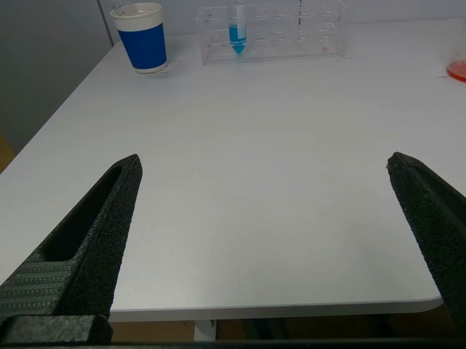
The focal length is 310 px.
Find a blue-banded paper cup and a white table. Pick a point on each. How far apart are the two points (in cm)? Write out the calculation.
Blue-banded paper cup: at (142, 36), depth ≈ 47.5 cm
White table: at (252, 184), depth ≈ 30.1 cm
Difference across the image ≈ 27.3 cm
Depth difference = 47.5 - 30.1 = 17.4 cm
Straight-line distance = sqrt(difference across the image^2 + depth difference^2) = sqrt(27.3^2 + 17.4^2) = 32.4 cm
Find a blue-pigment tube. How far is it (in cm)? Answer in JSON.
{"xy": [237, 29], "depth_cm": 51.0}
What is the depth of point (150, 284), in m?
0.230
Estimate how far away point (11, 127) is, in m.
0.925
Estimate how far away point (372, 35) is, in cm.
57.7
